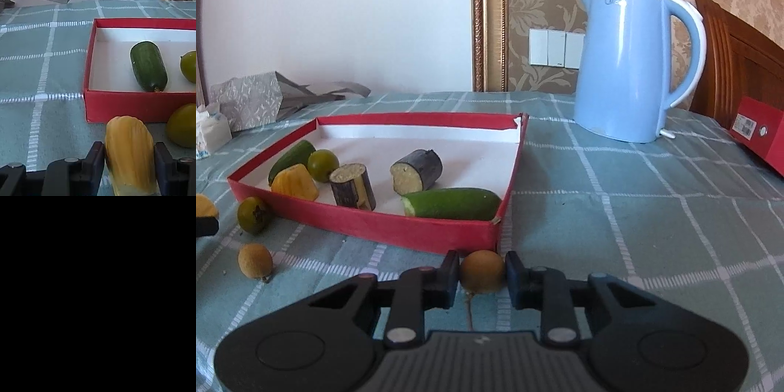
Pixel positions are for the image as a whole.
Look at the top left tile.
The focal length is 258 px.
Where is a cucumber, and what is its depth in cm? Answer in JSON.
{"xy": [149, 66], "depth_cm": 25.2}
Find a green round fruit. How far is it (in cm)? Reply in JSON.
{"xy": [189, 126], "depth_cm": 18.9}
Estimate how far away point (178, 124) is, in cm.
19.1
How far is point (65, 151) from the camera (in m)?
0.191
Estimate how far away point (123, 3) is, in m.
0.563
